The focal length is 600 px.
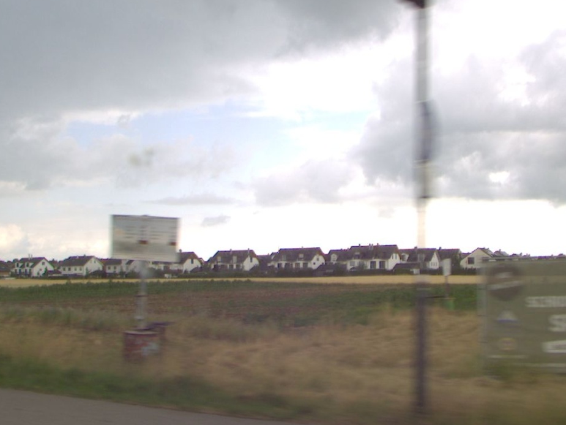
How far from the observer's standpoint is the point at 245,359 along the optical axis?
464 inches

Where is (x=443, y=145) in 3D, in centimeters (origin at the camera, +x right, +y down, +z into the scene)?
(162, -64, 616)

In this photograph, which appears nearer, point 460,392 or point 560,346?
point 460,392

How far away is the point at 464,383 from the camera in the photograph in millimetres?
7608

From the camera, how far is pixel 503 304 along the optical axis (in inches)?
380

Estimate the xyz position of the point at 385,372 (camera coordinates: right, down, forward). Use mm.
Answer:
(1779, 2663, 10233)

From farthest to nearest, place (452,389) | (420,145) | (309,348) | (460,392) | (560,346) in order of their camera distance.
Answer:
1. (309,348)
2. (560,346)
3. (452,389)
4. (460,392)
5. (420,145)

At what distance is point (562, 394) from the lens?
768cm

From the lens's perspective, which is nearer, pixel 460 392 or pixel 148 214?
pixel 460 392

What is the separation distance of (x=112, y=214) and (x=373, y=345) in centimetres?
779

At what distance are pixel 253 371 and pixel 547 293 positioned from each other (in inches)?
191

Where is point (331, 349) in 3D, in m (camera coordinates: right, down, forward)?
(1.13, 3.05, 13.72)

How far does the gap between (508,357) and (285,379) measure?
143 inches

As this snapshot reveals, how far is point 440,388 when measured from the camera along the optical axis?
807cm

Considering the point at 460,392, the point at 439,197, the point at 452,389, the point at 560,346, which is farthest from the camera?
the point at 560,346

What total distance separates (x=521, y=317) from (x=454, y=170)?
4.64 metres

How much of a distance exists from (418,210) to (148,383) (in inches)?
166

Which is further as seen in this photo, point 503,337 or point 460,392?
point 503,337

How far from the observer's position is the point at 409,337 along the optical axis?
1677cm

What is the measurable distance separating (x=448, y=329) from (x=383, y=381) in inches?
439

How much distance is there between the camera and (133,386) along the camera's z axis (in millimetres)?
7746

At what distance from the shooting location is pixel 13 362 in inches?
373

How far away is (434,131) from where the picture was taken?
604 centimetres
